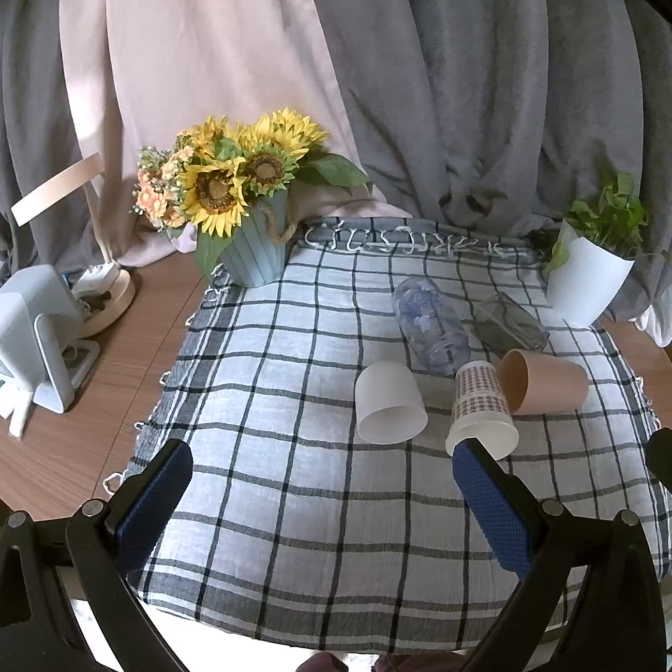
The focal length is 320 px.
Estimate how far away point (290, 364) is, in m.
0.39
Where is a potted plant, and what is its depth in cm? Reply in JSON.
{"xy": [223, 178], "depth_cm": 30.5}
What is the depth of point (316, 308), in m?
0.46
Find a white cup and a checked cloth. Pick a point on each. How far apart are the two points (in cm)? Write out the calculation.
White cup: pixel (387, 395), depth: about 28.3 cm
Checked cloth: pixel (310, 535), depth: about 25.9 cm
Offset in the image plane: about 14.8 cm
Depth offset = 28.3 - 25.9 = 2.4 cm
Straight-line distance = sqrt(offset in the image plane^2 + depth offset^2) = sqrt(14.8^2 + 2.4^2) = 15.0 cm
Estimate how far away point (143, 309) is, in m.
0.51
